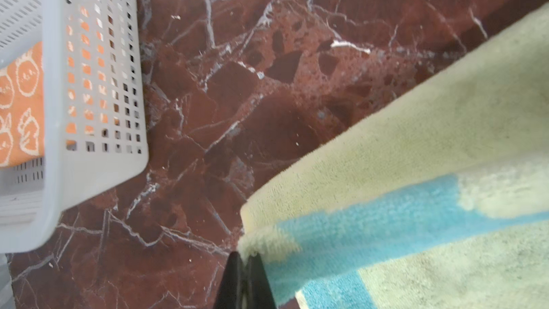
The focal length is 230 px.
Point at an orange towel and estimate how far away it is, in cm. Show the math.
Location: (7, 91)
Endpoints: (6, 67), (12, 166)
Size in pixels = sqrt((12 - 6)^2 + (166 - 67)^2) = 99 px
Real size: about 12.4 cm
Depth = focal length * real size / size in pixels = 230 * 12.4 / 99 = 28.8 cm
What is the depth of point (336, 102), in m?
0.169
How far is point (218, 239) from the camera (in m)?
0.201
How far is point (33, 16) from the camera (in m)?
0.285
